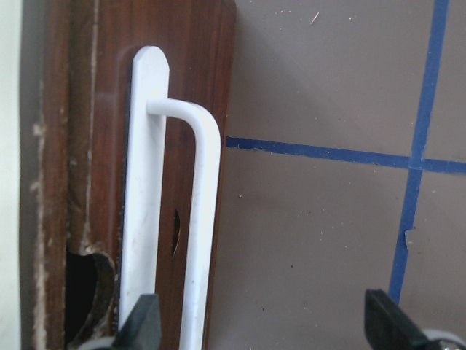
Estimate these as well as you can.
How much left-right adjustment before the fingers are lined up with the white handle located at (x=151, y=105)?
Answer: I'd say 47 mm to the left.
